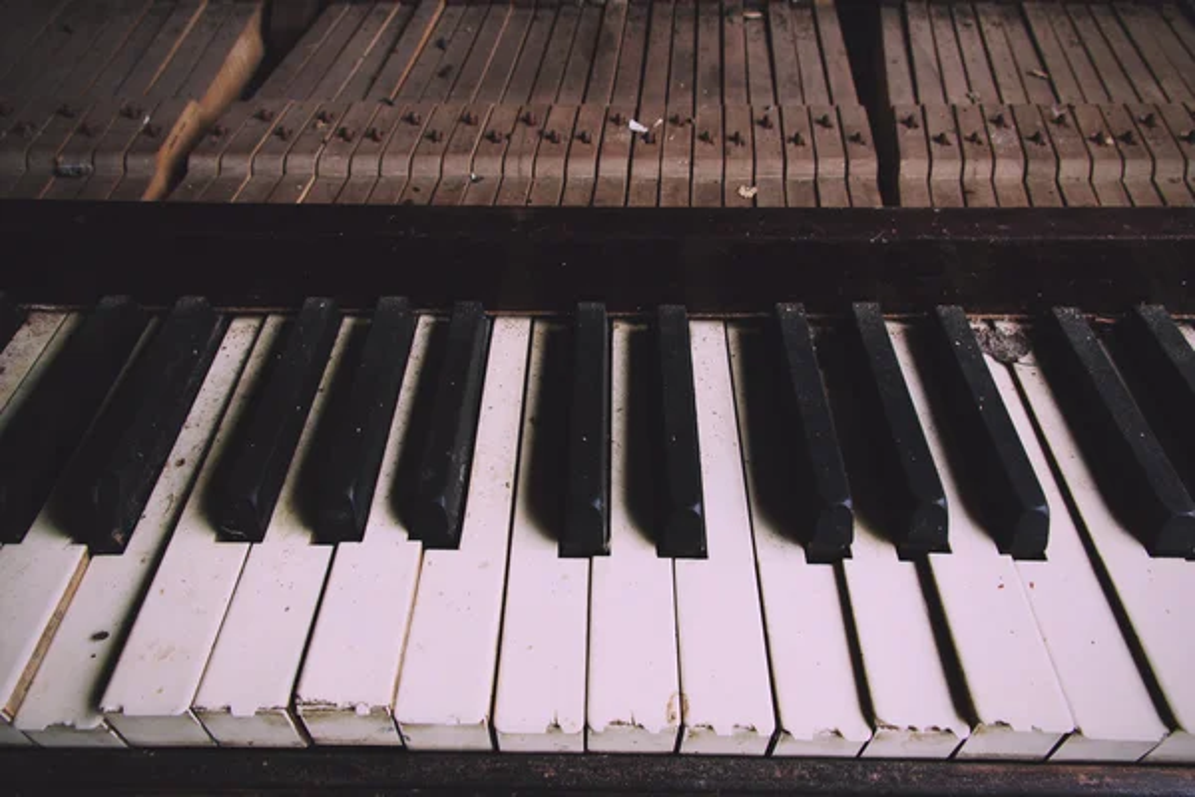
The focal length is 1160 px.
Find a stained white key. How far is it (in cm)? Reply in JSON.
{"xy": [988, 616], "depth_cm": 33.9}
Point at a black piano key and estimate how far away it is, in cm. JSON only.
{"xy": [815, 445], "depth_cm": 36.9}
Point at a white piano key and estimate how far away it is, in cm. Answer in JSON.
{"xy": [795, 604], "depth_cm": 34.2}
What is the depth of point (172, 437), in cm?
39.0
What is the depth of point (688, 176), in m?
0.458
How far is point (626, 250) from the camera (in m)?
0.409
